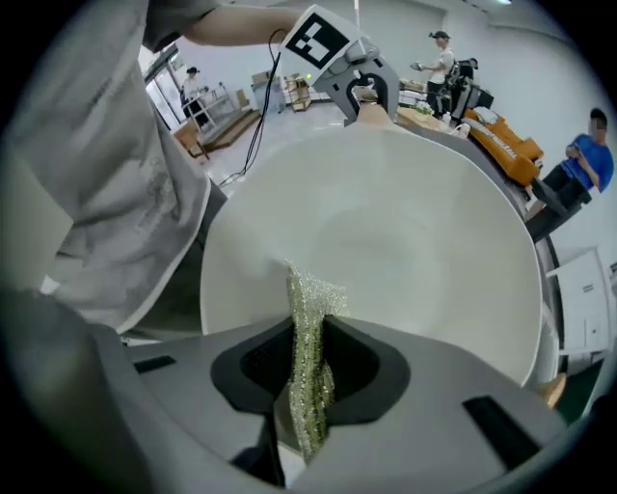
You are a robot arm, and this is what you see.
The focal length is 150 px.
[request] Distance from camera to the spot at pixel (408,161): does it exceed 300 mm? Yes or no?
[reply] No
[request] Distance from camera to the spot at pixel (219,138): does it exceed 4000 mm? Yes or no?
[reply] No
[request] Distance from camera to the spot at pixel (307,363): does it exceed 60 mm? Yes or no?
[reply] Yes
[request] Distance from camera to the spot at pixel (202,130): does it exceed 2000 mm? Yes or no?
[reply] Yes
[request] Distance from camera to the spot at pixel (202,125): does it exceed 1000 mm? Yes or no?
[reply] Yes
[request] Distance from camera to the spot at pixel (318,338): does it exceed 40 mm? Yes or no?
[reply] Yes
